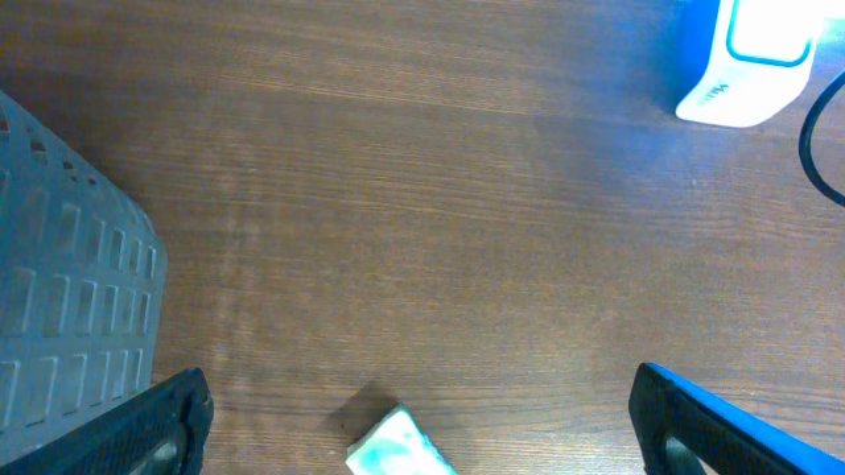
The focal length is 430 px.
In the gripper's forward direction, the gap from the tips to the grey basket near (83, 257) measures 117 millimeters.
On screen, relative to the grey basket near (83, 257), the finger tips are lower.
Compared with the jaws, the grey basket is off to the left.
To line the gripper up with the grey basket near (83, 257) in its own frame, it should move 172 millimeters left and 31 millimeters down.
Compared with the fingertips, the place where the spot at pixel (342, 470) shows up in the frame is lower.
